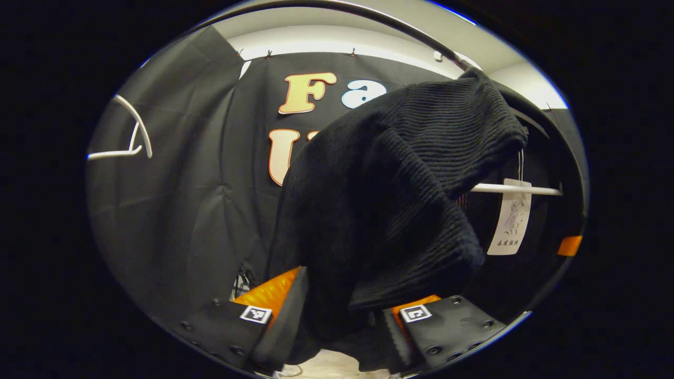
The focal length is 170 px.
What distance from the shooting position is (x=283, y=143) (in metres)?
0.743

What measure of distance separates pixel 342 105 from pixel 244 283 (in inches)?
52.91

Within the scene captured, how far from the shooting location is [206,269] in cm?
58.8

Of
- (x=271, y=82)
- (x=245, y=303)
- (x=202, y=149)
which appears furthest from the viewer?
(x=271, y=82)

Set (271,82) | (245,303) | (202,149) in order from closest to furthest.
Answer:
(245,303) → (202,149) → (271,82)

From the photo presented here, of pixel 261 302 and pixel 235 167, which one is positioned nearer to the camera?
pixel 261 302

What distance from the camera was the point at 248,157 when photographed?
77.1cm

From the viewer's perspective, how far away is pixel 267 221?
807 mm

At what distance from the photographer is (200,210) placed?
61.0 centimetres

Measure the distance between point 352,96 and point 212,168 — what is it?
0.812 metres

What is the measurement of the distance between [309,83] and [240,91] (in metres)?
0.437

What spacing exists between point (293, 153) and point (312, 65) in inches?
27.22

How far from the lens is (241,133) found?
0.740 metres

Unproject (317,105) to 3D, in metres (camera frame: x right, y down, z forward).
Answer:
(-0.091, -0.480, 0.725)

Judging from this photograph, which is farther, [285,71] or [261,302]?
[285,71]

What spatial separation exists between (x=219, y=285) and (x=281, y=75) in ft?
4.688

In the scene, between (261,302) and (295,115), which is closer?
(261,302)

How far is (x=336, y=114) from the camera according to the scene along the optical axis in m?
0.722

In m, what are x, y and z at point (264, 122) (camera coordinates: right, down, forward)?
(-0.371, -0.407, 0.747)

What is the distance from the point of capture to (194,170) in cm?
56.2

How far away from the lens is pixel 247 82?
72.6cm

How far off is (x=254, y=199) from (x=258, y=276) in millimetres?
586

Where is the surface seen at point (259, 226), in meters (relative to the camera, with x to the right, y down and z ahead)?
(-0.410, 0.214, 0.826)
